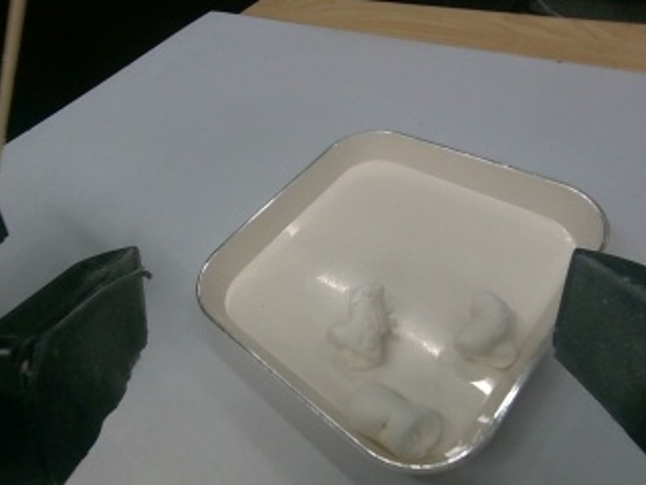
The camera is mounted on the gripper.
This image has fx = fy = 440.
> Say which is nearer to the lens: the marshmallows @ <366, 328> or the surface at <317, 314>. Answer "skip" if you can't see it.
The marshmallows @ <366, 328>
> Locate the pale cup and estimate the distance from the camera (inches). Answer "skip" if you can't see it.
skip
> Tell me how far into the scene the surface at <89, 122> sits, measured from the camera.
Around 16.0 in
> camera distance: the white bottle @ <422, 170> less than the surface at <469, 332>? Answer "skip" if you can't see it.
skip
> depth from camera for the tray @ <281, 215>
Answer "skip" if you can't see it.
Around 9.8 in
